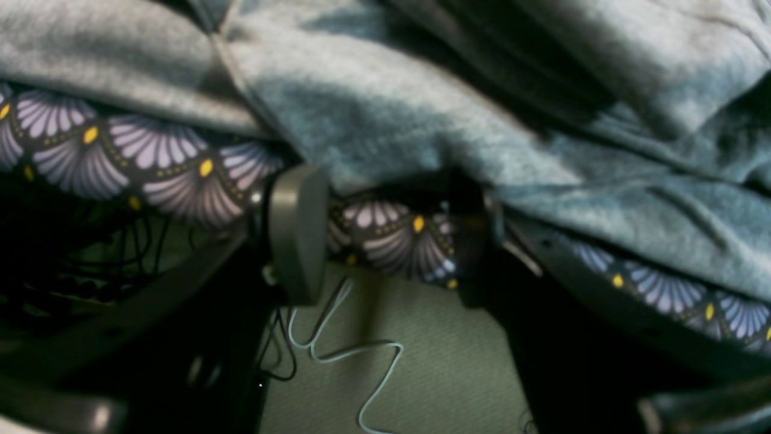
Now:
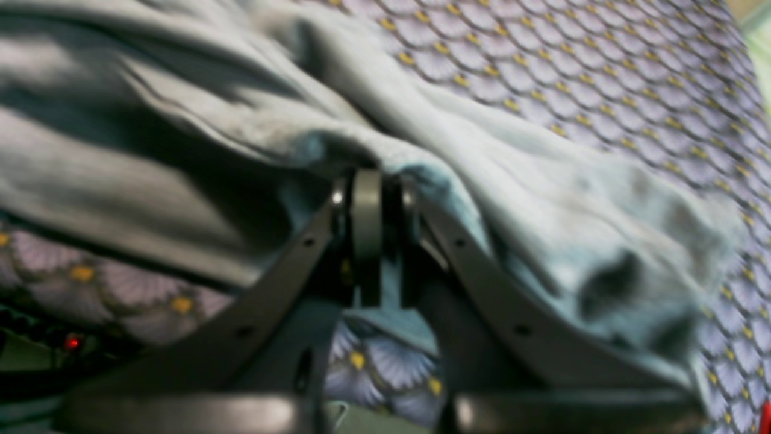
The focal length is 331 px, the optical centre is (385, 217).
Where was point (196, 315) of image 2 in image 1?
[218, 174]
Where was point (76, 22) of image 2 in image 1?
out of view
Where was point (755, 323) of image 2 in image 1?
out of view
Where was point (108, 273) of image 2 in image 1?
[113, 132]
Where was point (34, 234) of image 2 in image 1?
[28, 96]
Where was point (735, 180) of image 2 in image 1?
out of view
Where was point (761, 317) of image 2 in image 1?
out of view
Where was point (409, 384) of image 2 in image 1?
hidden
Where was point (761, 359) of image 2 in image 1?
out of view
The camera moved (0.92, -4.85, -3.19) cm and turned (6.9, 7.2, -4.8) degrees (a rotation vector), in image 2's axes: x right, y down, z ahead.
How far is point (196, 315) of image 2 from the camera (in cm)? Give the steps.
In image 1: (218, 174)
Lens distortion: small
With the camera's turn undone = (218, 174) rotated by (-6.9, -7.2, 4.8) degrees = (167, 196)
Disparity in y = 196 - 315 = -119 px
Pixels from centre = 196 - 217 = -21 px
Depth = (focal length * move down - pixels from centre * move ahead) / disparity = (331 * (-4.85) - (-21) * (-3.19)) / (-119) = (-1605.35 - 66.99) / (-119) = -1672.34 / (-119) = 14.1 cm
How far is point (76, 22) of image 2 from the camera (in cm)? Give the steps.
In image 1: out of view, so can't triangulate
Estimated depth ≈ 13.4 cm
